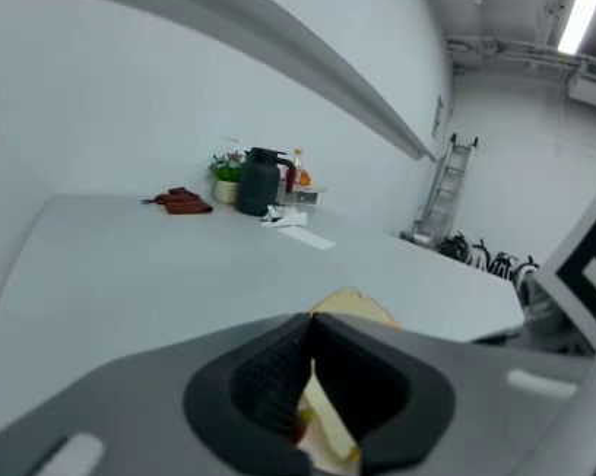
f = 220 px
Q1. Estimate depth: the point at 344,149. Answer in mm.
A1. 1265

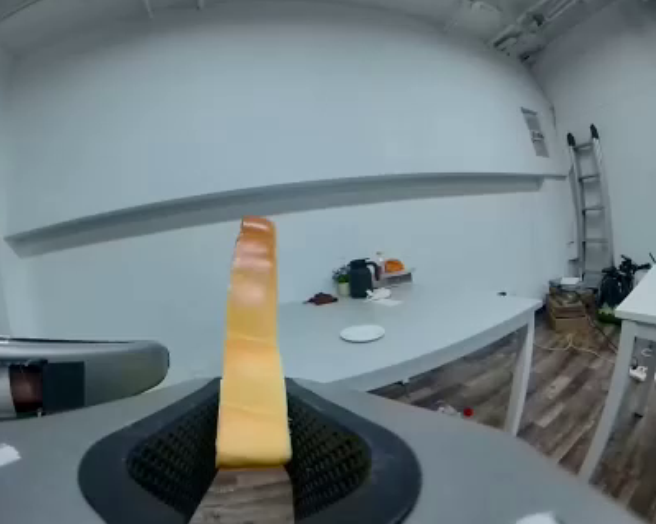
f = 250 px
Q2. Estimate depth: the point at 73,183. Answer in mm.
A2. 915

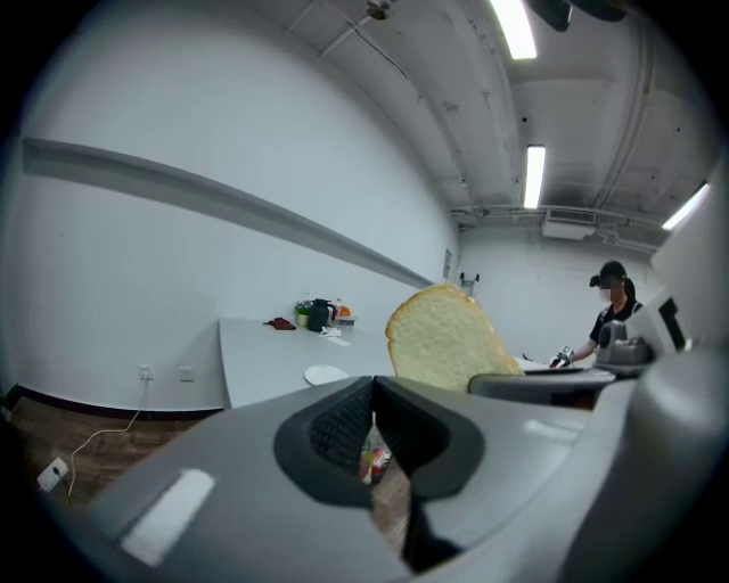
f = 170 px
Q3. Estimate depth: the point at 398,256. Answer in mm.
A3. 1794

